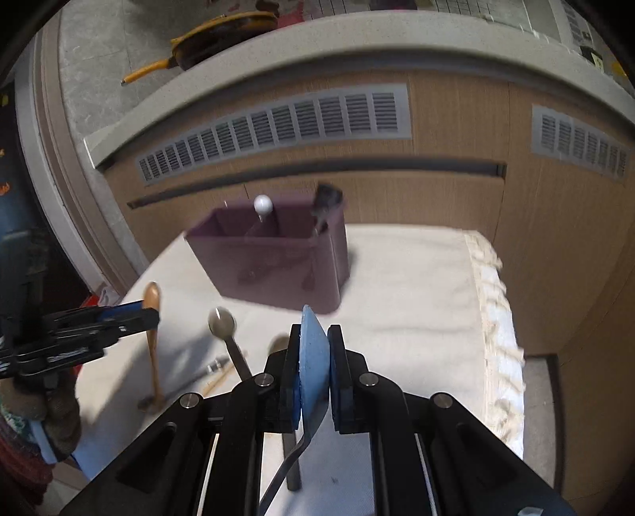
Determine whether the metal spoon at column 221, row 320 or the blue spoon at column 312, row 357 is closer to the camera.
the blue spoon
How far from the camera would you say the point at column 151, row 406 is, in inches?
The point at column 151, row 406 sits about 8.2 in away.
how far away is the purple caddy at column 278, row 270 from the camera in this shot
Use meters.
The purple caddy at column 278, row 270 sits about 0.239 m away.
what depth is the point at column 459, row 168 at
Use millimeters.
It's 286 mm away.
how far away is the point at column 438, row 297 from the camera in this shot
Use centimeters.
Somewhere near 25.9 cm.
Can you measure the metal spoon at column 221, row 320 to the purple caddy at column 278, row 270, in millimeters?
They're about 110 mm apart.
